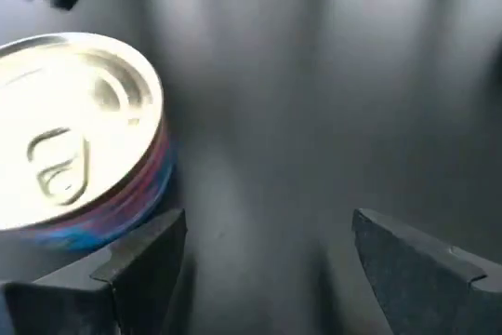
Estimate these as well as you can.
Query: From the wrist cam's point of view, where is the tin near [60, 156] relative to the gripper's aim, horizontally and vertically (centimetres)?
Result: 6.8 centimeters left, 2.7 centimeters up
Query: Tell me how far into the scene the tin sits, measured from the camera. I need it in centimetres.
Result: 9.5 centimeters
